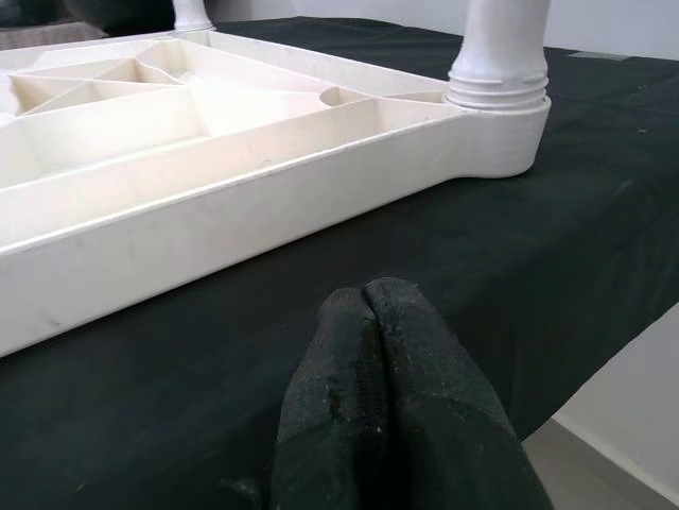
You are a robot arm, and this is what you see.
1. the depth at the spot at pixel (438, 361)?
Approximately 6.6 centimeters
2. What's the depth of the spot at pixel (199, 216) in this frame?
Approximately 14.3 centimeters
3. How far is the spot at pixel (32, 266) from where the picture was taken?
Approximately 11.9 centimeters
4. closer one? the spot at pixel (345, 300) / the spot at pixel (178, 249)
The spot at pixel (345, 300)
